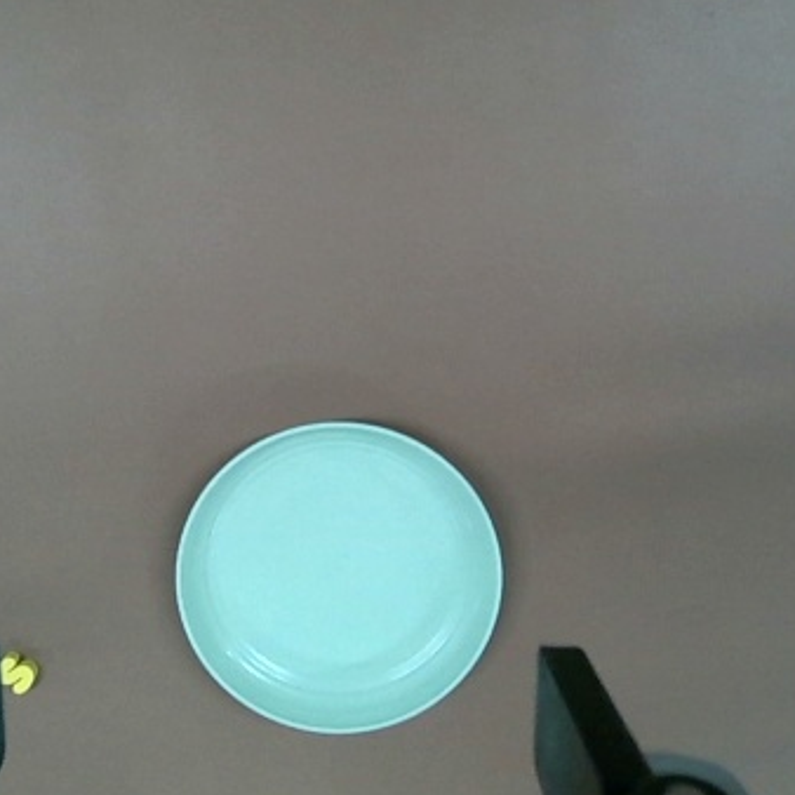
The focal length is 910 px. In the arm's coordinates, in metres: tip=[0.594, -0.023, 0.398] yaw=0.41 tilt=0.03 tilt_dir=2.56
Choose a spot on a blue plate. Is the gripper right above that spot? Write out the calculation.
Blue plate: pixel (339, 572)
Going straight down, the gripper lands at: (324, 373)
Gap right in the image ≈ 0.008 m
Gap up in the image ≈ -0.127 m
Image right, in the arm's axes = (cos(yaw), sin(yaw)) = (cos(0.41), sin(0.41)) = (0.917, 0.399)
Image up, in the arm's axes = (-sin(yaw), cos(yaw)) = (-0.399, 0.917)
Move = gap right · image right + gap up · image up = 0.008 · (0.917, 0.399) + (-0.127) · (-0.399, 0.917) = (0.058, -0.113) m
Target = tip + move = (0.594, -0.023) + (0.058, -0.113) = (0.652, -0.136) m
Length of the move = √(0.058² + (-0.113)²) = 0.127 m
Lined up (within 0.02 m)? 0.127 ≥ 0.02, so no
